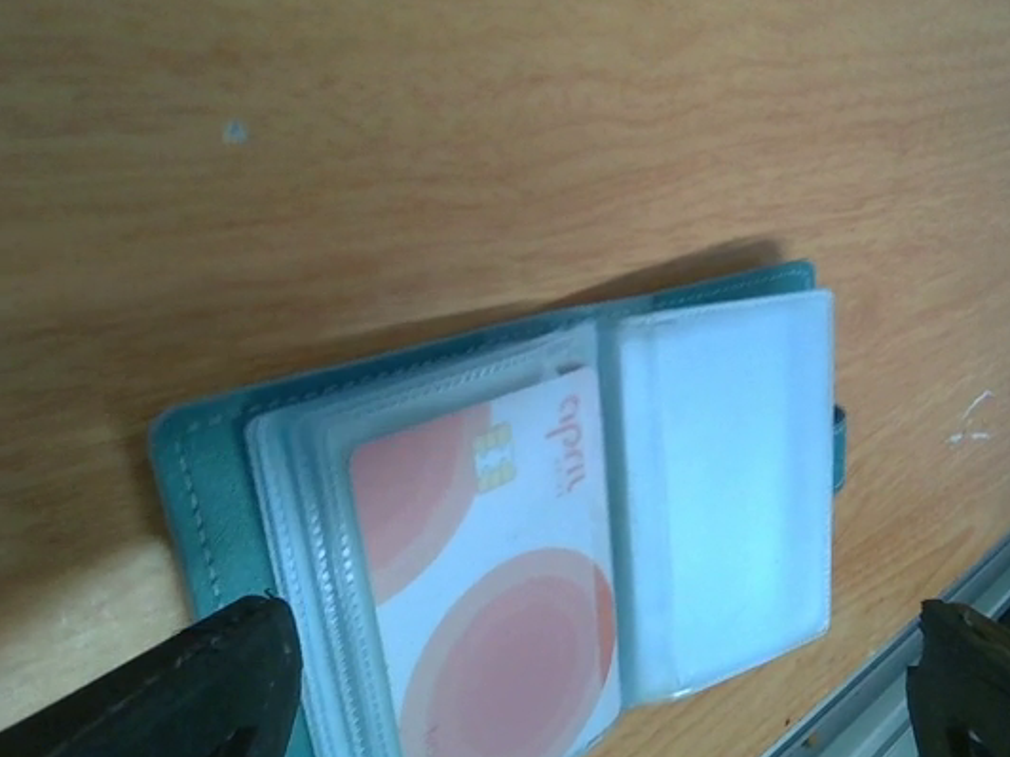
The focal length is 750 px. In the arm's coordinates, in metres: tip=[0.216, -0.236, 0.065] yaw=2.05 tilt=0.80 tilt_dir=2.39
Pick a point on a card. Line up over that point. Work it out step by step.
Card: pixel (479, 501)
Going straight down, the gripper lands at: (428, 538)
Offset right in the image: about 0.011 m
Offset up in the image: about 0.003 m
Image right, in the arm's axes = (cos(yaw), sin(yaw)) = (cos(2.05), sin(2.05)) = (-0.461, 0.887)
Image up, in the arm's axes = (-sin(yaw), cos(yaw)) = (-0.887, -0.461)
Move = offset right * image right + offset up * image up = 0.011 * (-0.461, 0.887) + 0.003 * (-0.887, -0.461) = (-0.008, 0.008) m
Target = tip + move = (0.216, -0.236) + (-0.008, 0.008) = (0.208, -0.228) m
Distance to move = sqrt((-0.008)^2 + 0.008^2) = 0.011 m
Lined up before moving (within 0.02 m)? 0.011 < 0.02, so yes
